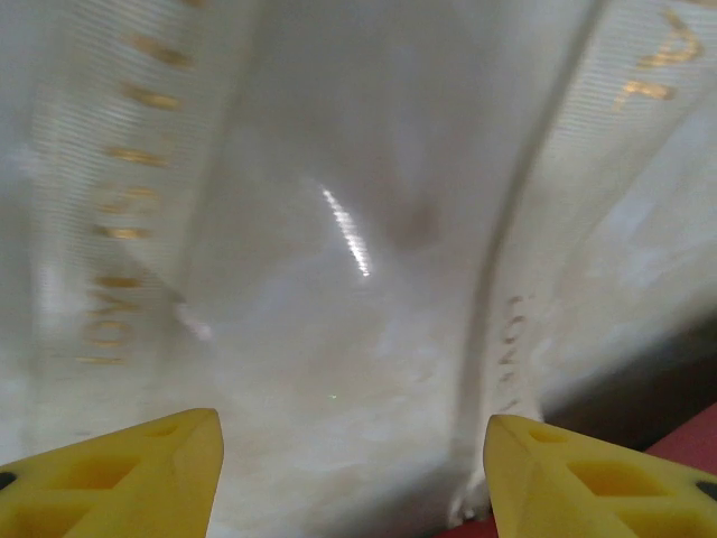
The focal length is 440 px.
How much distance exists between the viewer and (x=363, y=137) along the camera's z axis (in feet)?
0.263

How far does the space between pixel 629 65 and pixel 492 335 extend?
7.5cm

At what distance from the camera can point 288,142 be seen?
7.8cm

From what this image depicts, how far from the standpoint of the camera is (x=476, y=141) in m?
0.086

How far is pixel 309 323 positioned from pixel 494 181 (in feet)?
0.177

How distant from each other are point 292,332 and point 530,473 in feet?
0.199

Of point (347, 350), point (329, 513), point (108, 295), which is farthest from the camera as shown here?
point (329, 513)

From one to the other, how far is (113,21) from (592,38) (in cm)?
7.8

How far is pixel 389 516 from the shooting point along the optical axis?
0.677 feet

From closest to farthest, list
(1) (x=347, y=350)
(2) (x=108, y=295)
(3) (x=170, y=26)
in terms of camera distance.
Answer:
(3) (x=170, y=26) < (2) (x=108, y=295) < (1) (x=347, y=350)

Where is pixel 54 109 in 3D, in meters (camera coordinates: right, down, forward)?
(-0.045, -0.025, 0.066)

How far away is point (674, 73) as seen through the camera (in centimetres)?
8.6

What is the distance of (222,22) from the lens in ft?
0.209

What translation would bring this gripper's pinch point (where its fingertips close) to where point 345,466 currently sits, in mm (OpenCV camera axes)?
(-3, 38, 70)

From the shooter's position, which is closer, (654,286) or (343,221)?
(343,221)

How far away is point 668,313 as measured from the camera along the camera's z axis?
14.3cm

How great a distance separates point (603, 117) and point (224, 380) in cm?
10.7

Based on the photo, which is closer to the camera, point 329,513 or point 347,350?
point 347,350

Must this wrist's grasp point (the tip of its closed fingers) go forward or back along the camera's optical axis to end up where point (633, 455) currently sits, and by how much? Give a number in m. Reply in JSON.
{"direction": "back", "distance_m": 0.022}

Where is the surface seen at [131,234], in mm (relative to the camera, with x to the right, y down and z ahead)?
(-41, -7, 82)

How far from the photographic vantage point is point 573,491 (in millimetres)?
62

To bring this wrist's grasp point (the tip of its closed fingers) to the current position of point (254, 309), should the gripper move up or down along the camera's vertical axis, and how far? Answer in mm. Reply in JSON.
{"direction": "up", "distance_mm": 26}

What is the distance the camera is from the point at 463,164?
0.089 metres

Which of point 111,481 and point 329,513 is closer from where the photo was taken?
point 111,481

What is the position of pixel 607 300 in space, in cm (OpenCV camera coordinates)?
(7.7, 0.8, 13.1)

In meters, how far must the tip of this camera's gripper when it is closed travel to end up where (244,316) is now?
0.036

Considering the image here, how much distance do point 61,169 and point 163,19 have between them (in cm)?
3.0
